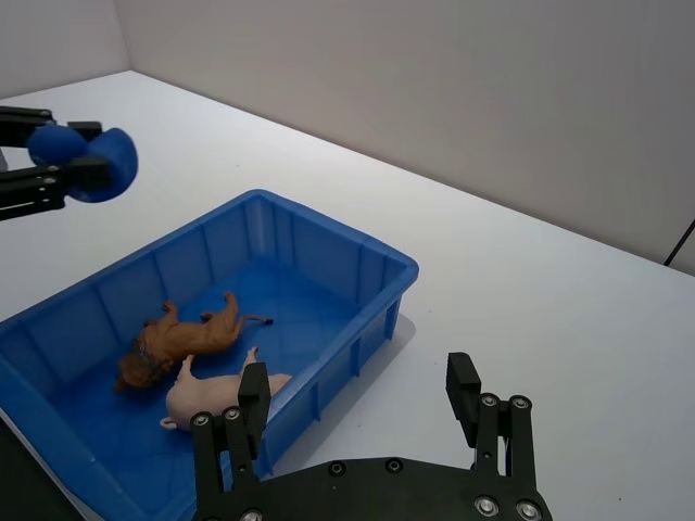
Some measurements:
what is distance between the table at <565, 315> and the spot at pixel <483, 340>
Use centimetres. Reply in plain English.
Taking depth into account, the table at <565, 315> and the spot at pixel <483, 340> are 9.0 cm apart.
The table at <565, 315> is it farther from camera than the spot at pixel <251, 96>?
nope
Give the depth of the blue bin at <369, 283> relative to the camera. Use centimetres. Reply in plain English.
Relative to the camera, the blue bin at <369, 283> sits at a depth of 36.1 cm.
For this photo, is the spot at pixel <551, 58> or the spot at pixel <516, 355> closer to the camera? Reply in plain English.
Between the spot at pixel <551, 58> and the spot at pixel <516, 355>, the one closer to the camera is the spot at pixel <516, 355>.
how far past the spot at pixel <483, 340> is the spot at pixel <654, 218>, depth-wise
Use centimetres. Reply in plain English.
Along the optical axis, the spot at pixel <654, 218> is offset behind the spot at pixel <483, 340> by 8.0 cm.
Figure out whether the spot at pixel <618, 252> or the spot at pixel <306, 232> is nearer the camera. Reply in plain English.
Of the spot at pixel <306, 232> and the spot at pixel <618, 252>, the lower depth value goes to the spot at pixel <306, 232>.
